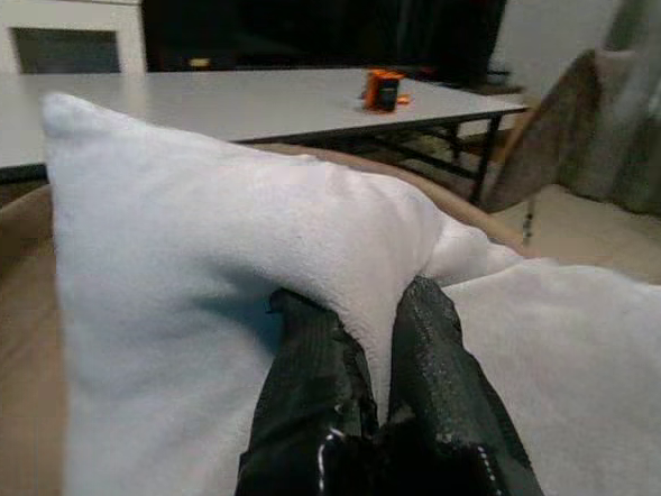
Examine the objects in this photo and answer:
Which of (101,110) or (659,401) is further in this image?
(101,110)

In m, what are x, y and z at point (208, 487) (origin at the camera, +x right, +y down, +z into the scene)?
(-0.025, 0.050, 0.094)

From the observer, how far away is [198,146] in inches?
4.94

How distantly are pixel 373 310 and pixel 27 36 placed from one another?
1.323m

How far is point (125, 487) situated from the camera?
0.101 meters

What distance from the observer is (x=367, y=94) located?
1032 millimetres

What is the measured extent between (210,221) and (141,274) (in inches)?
0.88

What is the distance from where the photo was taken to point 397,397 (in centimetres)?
6.6

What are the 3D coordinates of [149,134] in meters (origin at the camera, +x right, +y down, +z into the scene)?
(-0.054, -0.034, 0.136)

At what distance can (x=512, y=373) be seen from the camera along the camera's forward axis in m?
0.097

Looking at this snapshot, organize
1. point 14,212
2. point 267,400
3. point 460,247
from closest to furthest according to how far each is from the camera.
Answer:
point 267,400
point 460,247
point 14,212

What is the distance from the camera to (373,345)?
0.069 m

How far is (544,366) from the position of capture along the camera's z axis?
97 mm

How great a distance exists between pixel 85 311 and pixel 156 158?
4.4 centimetres

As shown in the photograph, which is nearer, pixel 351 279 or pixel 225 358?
pixel 351 279

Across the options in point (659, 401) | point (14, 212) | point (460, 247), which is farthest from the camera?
point (14, 212)

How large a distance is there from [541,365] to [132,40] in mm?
1360

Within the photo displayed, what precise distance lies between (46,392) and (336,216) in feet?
1.336

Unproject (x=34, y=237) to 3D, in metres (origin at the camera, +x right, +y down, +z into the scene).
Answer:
(-0.297, -0.010, 0.454)

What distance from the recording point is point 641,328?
3.92 inches

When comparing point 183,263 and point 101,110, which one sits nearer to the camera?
point 183,263

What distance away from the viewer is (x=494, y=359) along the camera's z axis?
10.0 centimetres

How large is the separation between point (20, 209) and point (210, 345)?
19.43 inches
